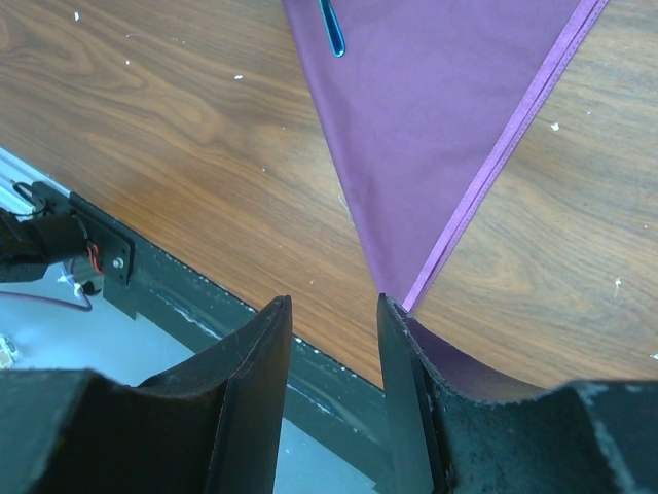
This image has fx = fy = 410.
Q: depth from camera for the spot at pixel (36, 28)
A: About 484 millimeters.
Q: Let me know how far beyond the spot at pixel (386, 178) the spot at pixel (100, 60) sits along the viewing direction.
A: Around 109 millimeters deeper.
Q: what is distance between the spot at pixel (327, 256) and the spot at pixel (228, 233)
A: That's roughly 122 millimeters.
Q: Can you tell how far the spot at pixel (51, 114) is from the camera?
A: The depth is 520 millimeters.
